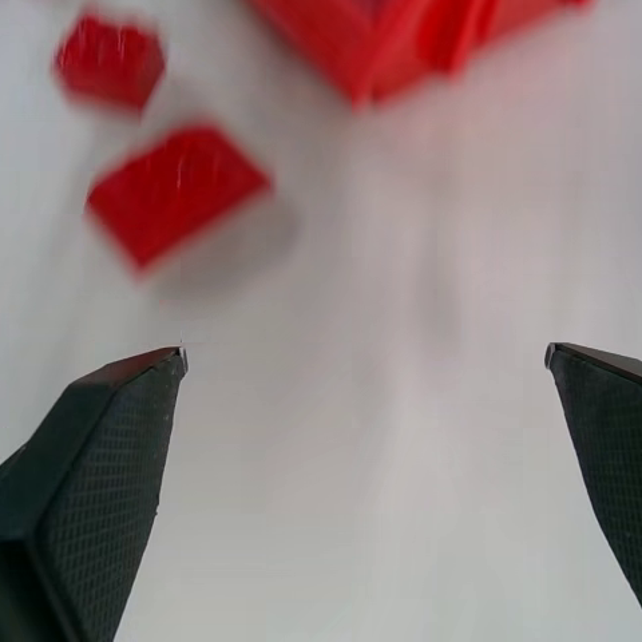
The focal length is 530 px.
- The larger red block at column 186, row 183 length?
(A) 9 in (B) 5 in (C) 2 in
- C
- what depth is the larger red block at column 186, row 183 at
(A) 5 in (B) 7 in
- B
